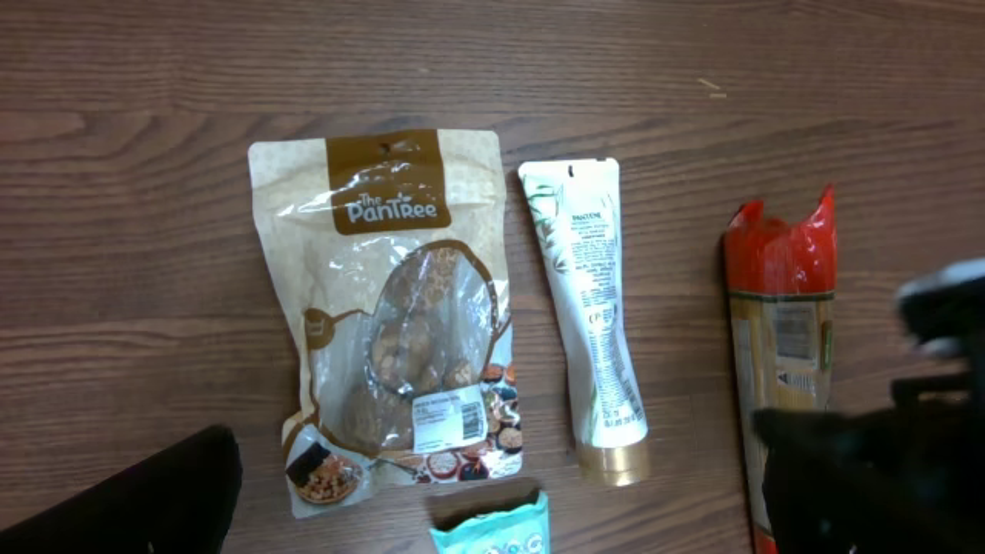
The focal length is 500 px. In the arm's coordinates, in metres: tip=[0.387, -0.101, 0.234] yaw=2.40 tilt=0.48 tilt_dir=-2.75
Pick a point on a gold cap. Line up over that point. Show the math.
Gold cap: pixel (613, 467)
Where the gripper would land: (417, 324)
Error right in the picture ≈ 0.119 m
Error up in the picture ≈ -0.088 m
Picture right, in the arm's axes = (cos(yaw), sin(yaw)) = (cos(2.40), sin(2.40)) = (-0.737, 0.675)
Picture up, in the arm's axes = (-sin(yaw), cos(yaw)) = (-0.675, -0.737)
Move = error right * picture right + error up * picture up = 0.119 * (-0.737, 0.675) + (-0.088) * (-0.675, -0.737) = (-0.028, 0.145) m
New position = tip + move = (0.387, -0.101) + (-0.028, 0.145) = (0.359, 0.044) m
Length of the move = sqrt((-0.028)^2 + 0.145^2) = 0.148 m
Already lined up (within 0.02 m)? 0.148 >= 0.02, so no
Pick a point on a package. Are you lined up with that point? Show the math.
Package: pixel (377, 206)
Where the gripper would land: (417, 324)
Error right in the picture ≈ -0.024 m
Error up in the picture ≈ 0.071 m
Picture right, in the arm's axes = (cos(yaw), sin(yaw)) = (cos(2.40), sin(2.40)) = (-0.737, 0.675)
Picture up, in the arm's axes = (-sin(yaw), cos(yaw)) = (-0.675, -0.737)
Move = error right * picture right + error up * picture up = -0.024 * (-0.737, 0.675) + 0.071 * (-0.675, -0.737) = (-0.030, -0.069) m
New position = tip + move = (0.387, -0.101) + (-0.030, -0.069) = (0.357, -0.170) m
Length of the move = sqrt((-0.030)^2 + (-0.069)^2) = 0.075 m
Lined up (within 0.02 m)? 0.075 >= 0.02, so no
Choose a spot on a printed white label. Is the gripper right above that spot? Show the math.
Printed white label: pixel (450, 413)
Where the gripper would land: (417, 324)
Error right in the picture ≈ 0.020 m
Error up in the picture ≈ -0.056 m
Picture right, in the arm's axes = (cos(yaw), sin(yaw)) = (cos(2.40), sin(2.40)) = (-0.737, 0.675)
Picture up, in the arm's axes = (-sin(yaw), cos(yaw)) = (-0.675, -0.737)
Move = error right * picture right + error up * picture up = 0.020 * (-0.737, 0.675) + (-0.056) * (-0.675, -0.737) = (0.023, 0.055) m
New position = tip + move = (0.387, -0.101) + (0.023, 0.055) = (0.410, -0.046) m
Length of the move = sqrt(0.023^2 + 0.055^2) = 0.060 m
Lined up (within 0.02 m)? 0.060 >= 0.02, so no
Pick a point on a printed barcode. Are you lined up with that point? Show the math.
Printed barcode: pixel (794, 317)
Where the gripper would land: (417, 324)
Error right in the picture ≈ 0.232 m
Error up in the picture ≈ 0.005 m
Picture right, in the arm's axes = (cos(yaw), sin(yaw)) = (cos(2.40), sin(2.40)) = (-0.737, 0.675)
Picture up, in the arm's axes = (-sin(yaw), cos(yaw)) = (-0.675, -0.737)
Move = error right * picture right + error up * picture up = 0.232 * (-0.737, 0.675) + 0.005 * (-0.675, -0.737) = (-0.174, 0.153) m
New position = tip + move = (0.387, -0.101) + (-0.174, 0.153) = (0.213, 0.052) m
Length of the move = sqrt((-0.174)^2 + 0.153^2) = 0.232 m
Lined up (within 0.02 m)? 0.232 >= 0.02, so no
